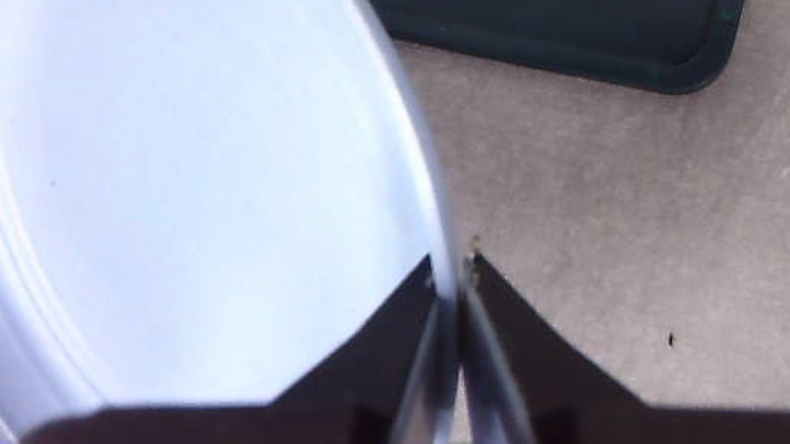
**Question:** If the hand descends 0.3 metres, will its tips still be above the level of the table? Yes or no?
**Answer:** No

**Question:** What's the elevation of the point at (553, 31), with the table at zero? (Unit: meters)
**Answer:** 0.000 metres

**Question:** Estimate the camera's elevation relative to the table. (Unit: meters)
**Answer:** 0.333 metres

